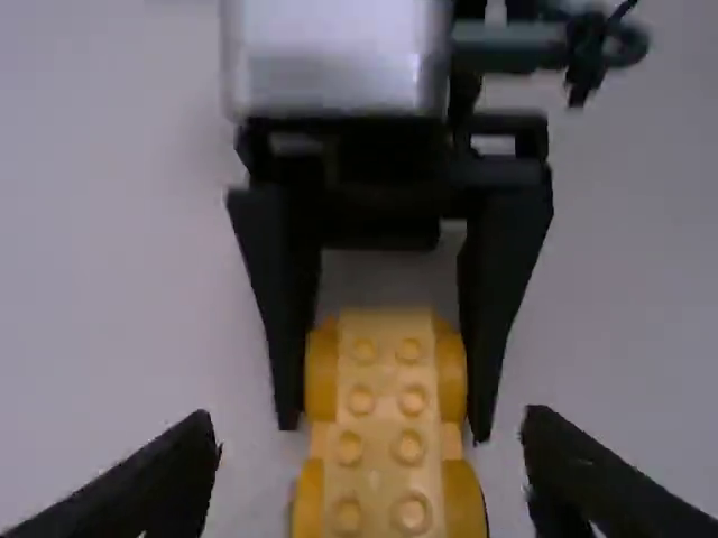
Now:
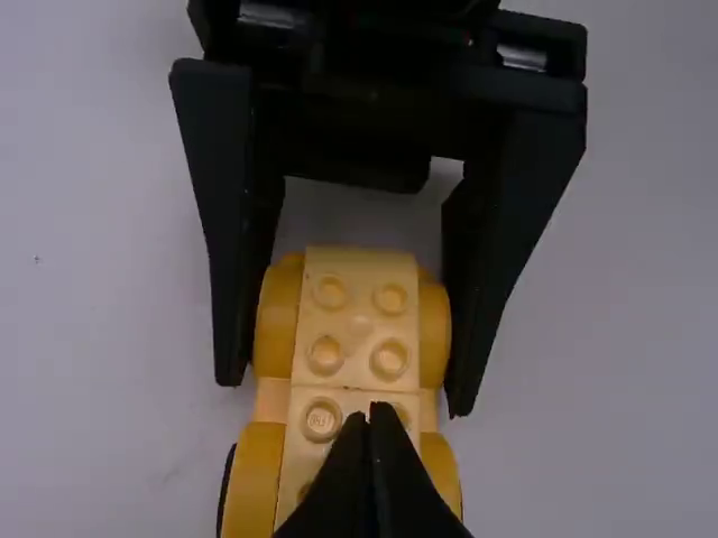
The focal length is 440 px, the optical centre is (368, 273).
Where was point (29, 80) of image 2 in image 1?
[132, 213]
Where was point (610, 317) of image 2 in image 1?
[630, 351]
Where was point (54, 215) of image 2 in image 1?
[159, 318]
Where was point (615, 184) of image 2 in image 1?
[622, 227]
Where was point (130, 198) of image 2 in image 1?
[213, 297]
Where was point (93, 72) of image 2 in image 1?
[176, 199]
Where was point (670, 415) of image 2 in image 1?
[699, 437]
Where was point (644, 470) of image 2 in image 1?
[679, 491]
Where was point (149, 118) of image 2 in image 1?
[221, 229]
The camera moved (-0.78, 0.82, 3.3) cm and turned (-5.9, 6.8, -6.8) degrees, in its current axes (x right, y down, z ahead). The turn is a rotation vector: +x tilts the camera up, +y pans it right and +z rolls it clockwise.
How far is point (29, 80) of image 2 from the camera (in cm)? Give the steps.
Match in image 1: (132, 213)
Lens distortion: small
Without the rotation = (132, 213) rotated by (5.9, -6.8, 6.8) degrees = (66, 126)
Parallax in y = 126 - 80 = 46 px
Pixels from centre = 126 - 273 = -147 px
Depth = (focal length * move down - pixels from centre * move ahead) / parallax = (440 * 0.82 - (-147) * 3.3) / 46 = (360.8 - (-485.1)) / 46 = 845.9 / 46 = 18.4 cm
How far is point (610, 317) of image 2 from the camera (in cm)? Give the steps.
Match in image 1: (630, 351)
Lens distortion: small
Without the rotation = (630, 351) rotated by (5.9, -6.8, 6.8) degrees = (553, 327)
Parallax in x = 553 - 610 = -57 px
Pixels from centre = 553 - 368 = 185 px
Depth = (focal length * move right - pixels from centre * move ahead) / parallax = (440 * (-0.78) - 185 * 3.3) / (-57) = (-343.2 - 610.5) / (-57) = -953.7 / (-57) = 16.7 cm
